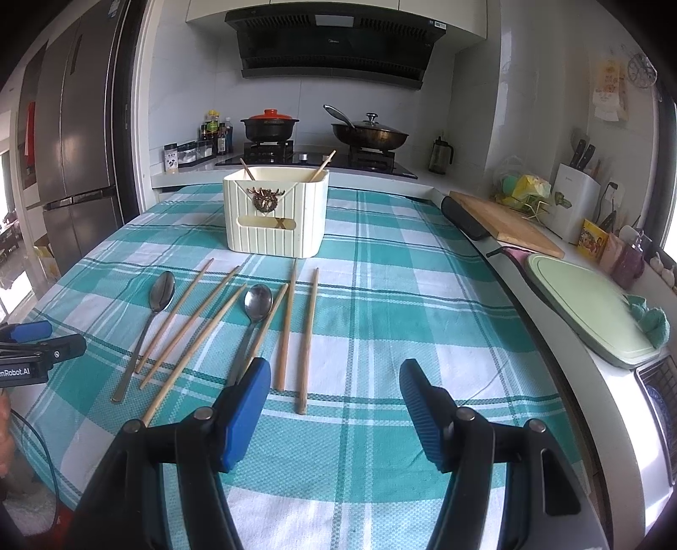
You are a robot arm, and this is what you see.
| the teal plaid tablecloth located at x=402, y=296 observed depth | 36 centimeters |
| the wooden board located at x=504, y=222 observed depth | 48 centimeters |
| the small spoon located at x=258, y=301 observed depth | 30 centimeters |
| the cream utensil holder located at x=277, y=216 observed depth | 37 centimeters |
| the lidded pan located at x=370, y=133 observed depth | 83 centimeters |
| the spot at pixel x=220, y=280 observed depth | 35 centimeters |
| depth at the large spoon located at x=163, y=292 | 29 centimeters |
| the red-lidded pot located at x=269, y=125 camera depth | 86 centimeters |
